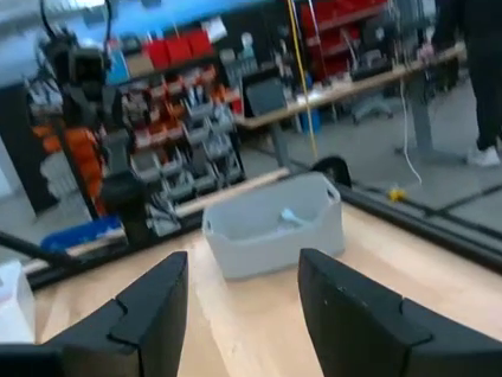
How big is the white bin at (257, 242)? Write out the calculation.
Actual span ≈ 18.2 cm
Edge pixels: (209, 243), (340, 209)
Apparent span = √((340 − 209)² + (243 − 209)²) = 135 px
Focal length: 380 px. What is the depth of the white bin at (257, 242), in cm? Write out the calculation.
Distance = focal length × actual span / apparent span = 380 × 18.2 / 135 = 51.2 cm
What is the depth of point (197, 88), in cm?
226.6
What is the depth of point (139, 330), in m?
0.062
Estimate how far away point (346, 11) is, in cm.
397.2
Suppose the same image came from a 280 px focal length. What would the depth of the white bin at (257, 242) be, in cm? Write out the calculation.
Distance = focal length × actual span / apparent span = 280 × 18.2 / 135 = 37.7 cm
